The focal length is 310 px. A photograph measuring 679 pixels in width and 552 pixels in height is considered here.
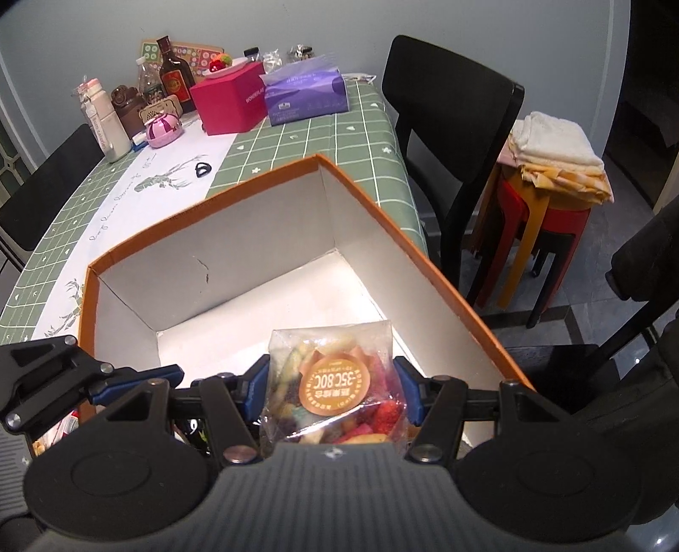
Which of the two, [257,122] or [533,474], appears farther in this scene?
[257,122]

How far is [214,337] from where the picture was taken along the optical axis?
0.283m

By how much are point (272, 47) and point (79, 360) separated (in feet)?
2.815

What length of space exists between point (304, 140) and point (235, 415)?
19.80 inches

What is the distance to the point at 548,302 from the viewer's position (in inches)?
35.62

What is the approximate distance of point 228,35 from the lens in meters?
0.618

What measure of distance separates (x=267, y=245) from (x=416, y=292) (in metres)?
0.149

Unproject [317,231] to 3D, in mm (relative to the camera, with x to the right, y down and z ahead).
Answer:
(-17, -51, 295)

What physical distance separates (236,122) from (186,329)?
444mm

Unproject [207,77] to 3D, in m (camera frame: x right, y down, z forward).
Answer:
(-0.255, -0.413, 0.497)

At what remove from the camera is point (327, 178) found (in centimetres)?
24.5

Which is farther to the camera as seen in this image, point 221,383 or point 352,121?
point 352,121

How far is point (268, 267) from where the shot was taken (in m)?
0.299

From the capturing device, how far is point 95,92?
1.650 ft

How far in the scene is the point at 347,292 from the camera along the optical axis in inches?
11.61

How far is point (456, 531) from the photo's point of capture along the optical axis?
1.39 inches

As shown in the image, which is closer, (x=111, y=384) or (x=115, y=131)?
(x=111, y=384)

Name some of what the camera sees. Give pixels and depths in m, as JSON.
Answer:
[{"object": "green checked tablecloth", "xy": [340, 140], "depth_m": 0.472}, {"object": "pink gadget", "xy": [164, 130], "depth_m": 0.587}, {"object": "red box", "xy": [231, 100], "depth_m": 0.504}, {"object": "purple tissue pack", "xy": [306, 91], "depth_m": 0.500}, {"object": "black chair", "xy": [458, 115], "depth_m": 0.398}]
